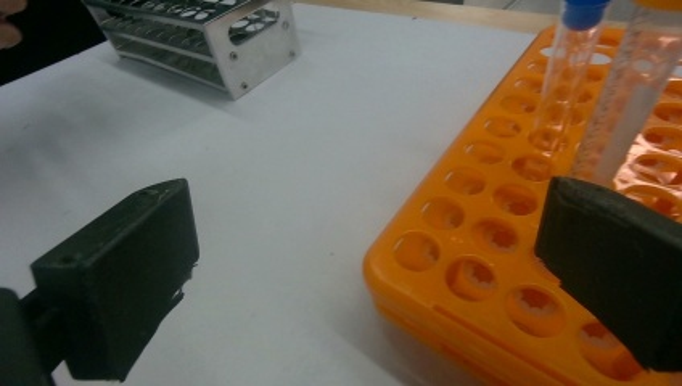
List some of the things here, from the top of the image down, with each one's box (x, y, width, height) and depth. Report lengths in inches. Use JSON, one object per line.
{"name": "clear plastic test tube", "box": [571, 0, 111, 187], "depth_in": 4.1}
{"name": "clear plastic test tube", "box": [529, 0, 81, 156], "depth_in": 4.9}
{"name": "metal test tube rack", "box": [84, 0, 215, 100], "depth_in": 12.4}
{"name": "orange tube rack", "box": [364, 31, 318, 355], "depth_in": 5.3}

